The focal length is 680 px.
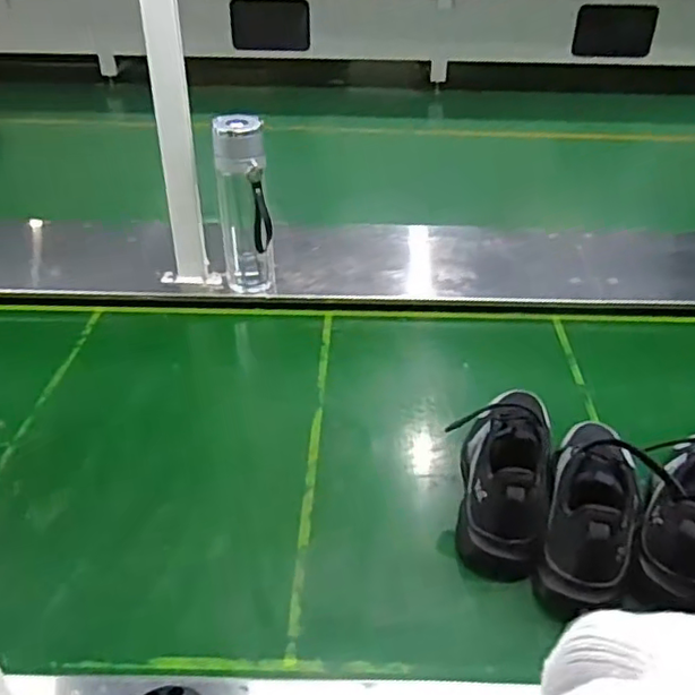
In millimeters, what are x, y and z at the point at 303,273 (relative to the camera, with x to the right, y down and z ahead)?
(-72, -123, 1124)

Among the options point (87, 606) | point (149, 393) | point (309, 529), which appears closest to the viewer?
point (87, 606)

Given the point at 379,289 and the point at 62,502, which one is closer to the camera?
the point at 62,502

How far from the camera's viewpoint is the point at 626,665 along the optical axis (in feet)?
0.73

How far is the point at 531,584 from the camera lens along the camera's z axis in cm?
62.0

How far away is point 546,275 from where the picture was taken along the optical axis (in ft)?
3.47

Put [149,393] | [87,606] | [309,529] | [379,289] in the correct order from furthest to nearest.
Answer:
[379,289] → [149,393] → [309,529] → [87,606]

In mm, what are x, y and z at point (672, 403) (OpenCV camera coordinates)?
(441, 76, 917)

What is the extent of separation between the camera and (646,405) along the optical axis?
35.96 inches

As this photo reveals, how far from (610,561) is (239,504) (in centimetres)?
36.4

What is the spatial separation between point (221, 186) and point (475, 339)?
0.42m

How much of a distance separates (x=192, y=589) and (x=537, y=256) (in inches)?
29.28

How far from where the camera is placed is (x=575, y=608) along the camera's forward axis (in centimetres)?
59.3

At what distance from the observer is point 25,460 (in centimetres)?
75.7

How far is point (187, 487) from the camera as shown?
0.73 m

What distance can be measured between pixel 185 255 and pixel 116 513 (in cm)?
44.5

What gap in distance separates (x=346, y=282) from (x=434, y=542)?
1.744 ft

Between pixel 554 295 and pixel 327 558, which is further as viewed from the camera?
pixel 554 295

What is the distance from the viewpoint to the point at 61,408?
836 millimetres

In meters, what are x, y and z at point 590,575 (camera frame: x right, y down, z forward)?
(0.206, 0.194, 0.576)

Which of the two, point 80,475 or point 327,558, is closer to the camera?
point 327,558

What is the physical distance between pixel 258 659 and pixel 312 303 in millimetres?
572

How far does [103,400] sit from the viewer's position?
84.7cm
